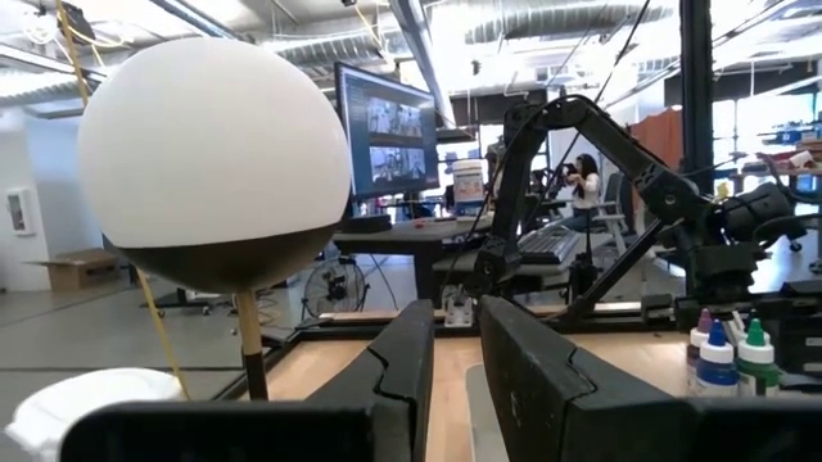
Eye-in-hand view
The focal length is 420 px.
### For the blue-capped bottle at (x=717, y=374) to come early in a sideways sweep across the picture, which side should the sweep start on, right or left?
Right.

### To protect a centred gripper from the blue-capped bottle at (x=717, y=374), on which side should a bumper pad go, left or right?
Right.

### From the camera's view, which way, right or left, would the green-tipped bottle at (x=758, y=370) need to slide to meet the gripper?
Left.

